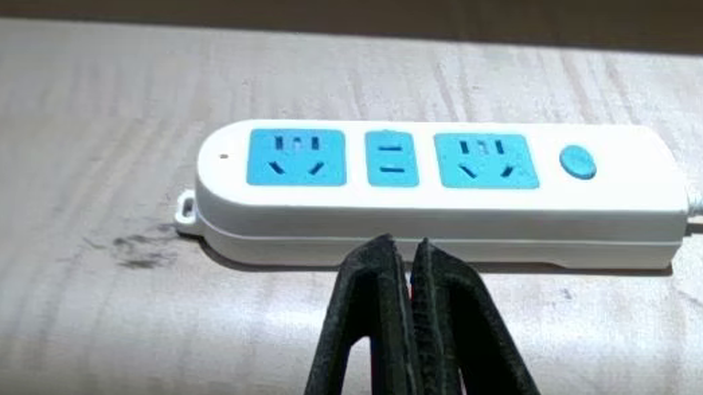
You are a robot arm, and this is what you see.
est. distance the point at (x=360, y=18) to the white power strip at (x=436, y=190):
19.6 centimetres.
the point at (x=640, y=63) z distance from camera:
42.5 centimetres.
more remote of the point at (x=429, y=110) and the white power strip at (x=436, y=190):
The point at (x=429, y=110).
deeper object, the point at (x=332, y=160) vs the point at (x=679, y=62):
The point at (x=679, y=62).
measured distance the point at (x=249, y=323) to the point at (x=429, y=110):
15.7 centimetres.
depth at the point at (x=360, y=18):
45.1 centimetres.
estimated depth of the point at (x=598, y=371):
27.2 centimetres.
